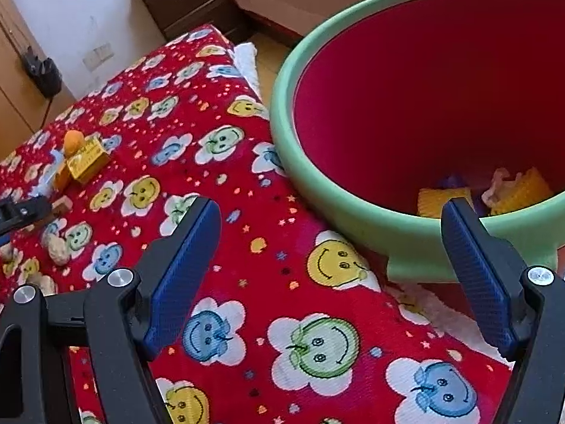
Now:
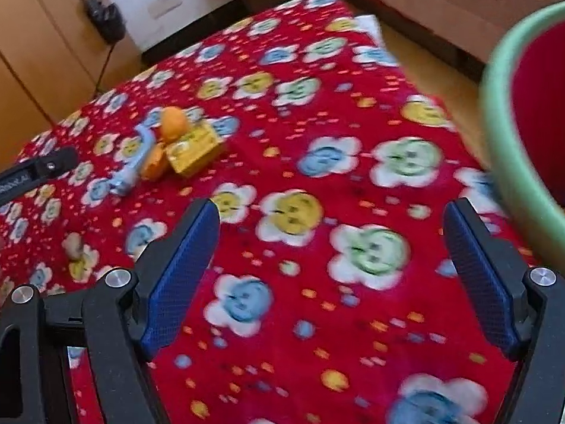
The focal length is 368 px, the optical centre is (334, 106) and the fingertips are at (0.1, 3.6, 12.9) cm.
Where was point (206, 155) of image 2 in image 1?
[95, 163]
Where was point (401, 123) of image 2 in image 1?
[222, 117]
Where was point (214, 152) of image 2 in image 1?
[101, 161]
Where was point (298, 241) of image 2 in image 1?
[143, 212]
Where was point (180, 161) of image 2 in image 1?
[76, 170]
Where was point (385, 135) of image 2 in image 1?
[210, 127]
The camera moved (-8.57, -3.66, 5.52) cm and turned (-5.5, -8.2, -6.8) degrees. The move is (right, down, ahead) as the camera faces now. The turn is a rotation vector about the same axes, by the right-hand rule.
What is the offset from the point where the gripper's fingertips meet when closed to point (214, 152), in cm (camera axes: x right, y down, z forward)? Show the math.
In image 1: (101, 161)
Lens distortion: significant, but it mostly cancels in the depth
Corrected for the turn = (101, 161) rotated by (5.5, 8.2, 6.8) degrees = (168, 100)
Shift in y = 100 − 152 = -52 px
Pixels from centre = 100 − 106 = -6 px
Depth = (focal length × move down − pixels from centre × move ahead) / shift = (368 × (-3.66) − (-6) × 5.52) / (-52) = (-1346.88 − (-33.12)) / (-52) = -1313.76 / (-52) = 25.3 cm
Right of the camera ≈ -8.6 cm
Down from the camera ≈ 3.4 cm
Offset = (right, down, depth) − fingertips = (-8.6, 3.4, 25.3) − (0.1, 3.6, 12.9) = (-8.7, -0.2, 12.4) cm
Between the fingers? no
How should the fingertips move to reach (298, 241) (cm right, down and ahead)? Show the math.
In image 1: (143, 212)
Lens distortion: too large to triangulate
Estimated depth ≈ 18.9 cm
Right of the camera ≈ -1.9 cm
Down from the camera ≈ 7.3 cm
Offset = (right, down, depth) − fingertips = (-1.9, 7.3, 18.9) − (0.1, 3.6, 12.9) = (-2.0, 3.7, 6.0) cm
Between the fingers? no
